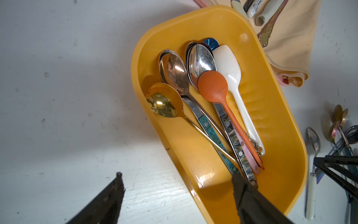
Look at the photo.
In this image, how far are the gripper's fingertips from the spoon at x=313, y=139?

approx. 14.5 inches

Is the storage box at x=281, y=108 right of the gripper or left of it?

right

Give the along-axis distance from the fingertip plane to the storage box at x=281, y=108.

approx. 3.6 inches

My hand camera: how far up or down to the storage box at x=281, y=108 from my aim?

up by 0.4 inches

